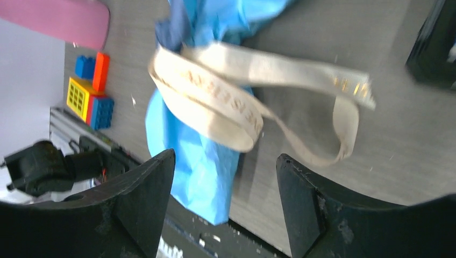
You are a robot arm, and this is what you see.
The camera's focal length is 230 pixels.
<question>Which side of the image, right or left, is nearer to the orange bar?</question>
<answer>Left</answer>
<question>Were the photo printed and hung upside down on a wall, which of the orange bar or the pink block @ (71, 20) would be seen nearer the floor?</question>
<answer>The pink block</answer>
